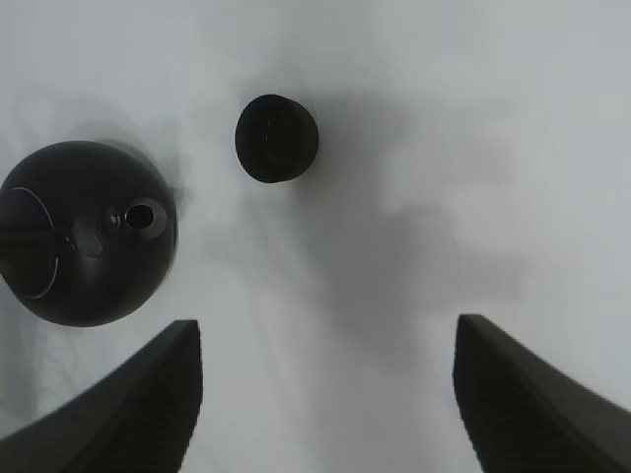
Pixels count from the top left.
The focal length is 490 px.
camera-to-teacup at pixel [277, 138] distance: 11.6 inches.
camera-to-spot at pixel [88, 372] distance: 16.9 inches.
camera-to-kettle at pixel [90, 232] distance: 11.5 inches.
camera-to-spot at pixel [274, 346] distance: 13.0 inches.
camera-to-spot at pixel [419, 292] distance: 11.0 inches.
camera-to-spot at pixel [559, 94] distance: 9.3 inches.
